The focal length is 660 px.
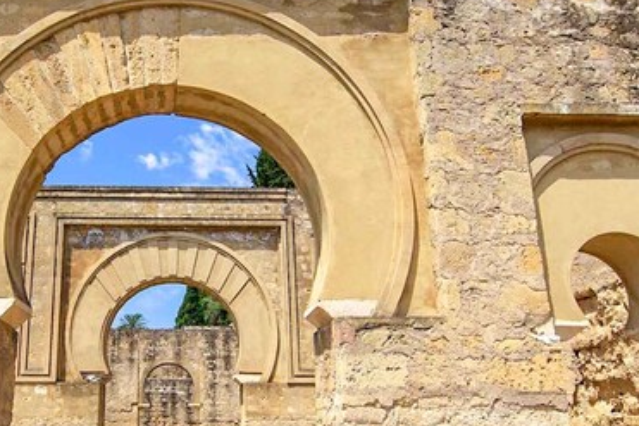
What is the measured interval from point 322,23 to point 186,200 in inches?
296

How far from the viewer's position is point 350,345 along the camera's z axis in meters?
4.32

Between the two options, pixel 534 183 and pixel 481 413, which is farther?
pixel 534 183

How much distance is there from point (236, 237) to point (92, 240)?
8.92ft

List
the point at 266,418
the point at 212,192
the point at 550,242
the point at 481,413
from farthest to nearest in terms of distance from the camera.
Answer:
the point at 212,192, the point at 266,418, the point at 550,242, the point at 481,413

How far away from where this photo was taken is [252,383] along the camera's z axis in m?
10.6

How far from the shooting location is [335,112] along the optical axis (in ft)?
16.8

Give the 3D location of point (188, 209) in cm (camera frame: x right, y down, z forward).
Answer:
(-251, -6, 1225)

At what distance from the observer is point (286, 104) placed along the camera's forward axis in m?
5.09

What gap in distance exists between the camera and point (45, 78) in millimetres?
4770

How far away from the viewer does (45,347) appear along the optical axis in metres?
10.2

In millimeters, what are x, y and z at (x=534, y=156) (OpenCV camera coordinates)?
(1520, -381, 5383)

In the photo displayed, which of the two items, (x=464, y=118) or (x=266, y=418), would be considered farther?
(x=266, y=418)

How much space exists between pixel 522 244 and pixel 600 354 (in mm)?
8071

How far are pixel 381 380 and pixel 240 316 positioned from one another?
767cm

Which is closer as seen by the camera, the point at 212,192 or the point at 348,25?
the point at 348,25

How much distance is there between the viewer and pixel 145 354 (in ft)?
60.7

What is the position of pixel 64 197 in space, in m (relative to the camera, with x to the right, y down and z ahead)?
(-4.77, -0.31, 11.69)

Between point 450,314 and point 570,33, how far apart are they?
8.35 ft

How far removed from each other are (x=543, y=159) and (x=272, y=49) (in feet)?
7.09

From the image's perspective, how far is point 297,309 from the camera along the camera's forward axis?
11.7 metres

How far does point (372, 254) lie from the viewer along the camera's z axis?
188 inches

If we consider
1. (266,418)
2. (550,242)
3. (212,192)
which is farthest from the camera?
(212,192)
